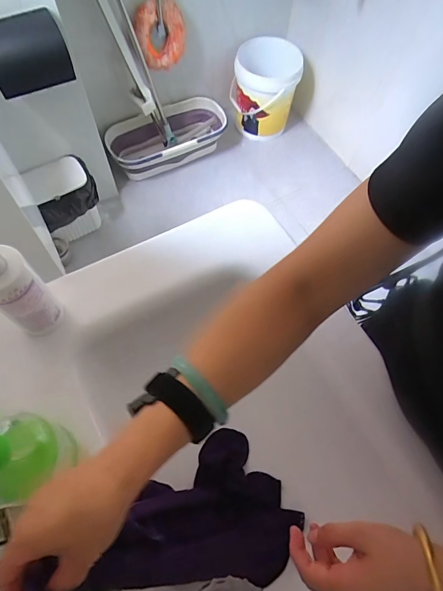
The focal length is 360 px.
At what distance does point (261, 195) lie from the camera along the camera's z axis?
171.8cm

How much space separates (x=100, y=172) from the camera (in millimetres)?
1535

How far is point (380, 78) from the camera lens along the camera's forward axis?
4.892 ft

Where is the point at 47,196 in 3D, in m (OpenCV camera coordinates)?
(-0.633, -0.359, 1.320)

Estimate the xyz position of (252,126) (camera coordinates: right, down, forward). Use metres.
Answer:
(0.151, -0.826, 1.776)

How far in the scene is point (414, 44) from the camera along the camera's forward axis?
1397 mm

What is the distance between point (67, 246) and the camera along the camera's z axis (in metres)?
1.565

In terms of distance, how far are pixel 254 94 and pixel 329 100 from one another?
1.081ft

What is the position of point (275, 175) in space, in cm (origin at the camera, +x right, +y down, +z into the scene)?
(25.1, -56.5, 170.5)

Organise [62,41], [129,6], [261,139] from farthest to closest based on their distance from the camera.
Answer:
[261,139] → [129,6] → [62,41]

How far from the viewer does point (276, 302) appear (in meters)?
0.309

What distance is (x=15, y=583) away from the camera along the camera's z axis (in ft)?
0.866

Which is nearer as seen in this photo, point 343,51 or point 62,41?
point 62,41

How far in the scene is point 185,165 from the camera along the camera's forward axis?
5.844ft

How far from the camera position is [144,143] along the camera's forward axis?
1.767 m

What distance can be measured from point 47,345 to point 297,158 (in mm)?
1523

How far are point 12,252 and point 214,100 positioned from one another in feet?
5.604

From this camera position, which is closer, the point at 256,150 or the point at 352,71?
the point at 352,71

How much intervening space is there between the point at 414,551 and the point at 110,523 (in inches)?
10.26

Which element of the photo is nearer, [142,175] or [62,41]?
[62,41]

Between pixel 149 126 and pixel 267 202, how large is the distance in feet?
2.192

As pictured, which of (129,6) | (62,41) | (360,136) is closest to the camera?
(62,41)

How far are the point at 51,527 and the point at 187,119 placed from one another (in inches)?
74.22
